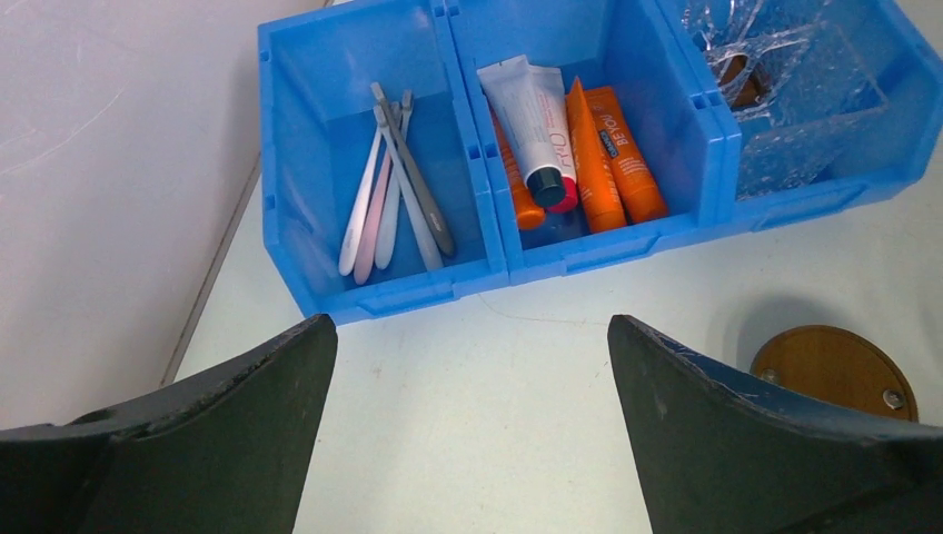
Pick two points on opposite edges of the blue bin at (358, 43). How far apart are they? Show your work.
True size ≈ 15.0 cm
Edge pixels: (262, 183), (475, 133)
Size in the image = √((475 - 262)² + (183 - 133)²) = 219 px
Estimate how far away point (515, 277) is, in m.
0.357
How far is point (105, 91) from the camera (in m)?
0.354
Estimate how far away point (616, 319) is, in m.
0.146
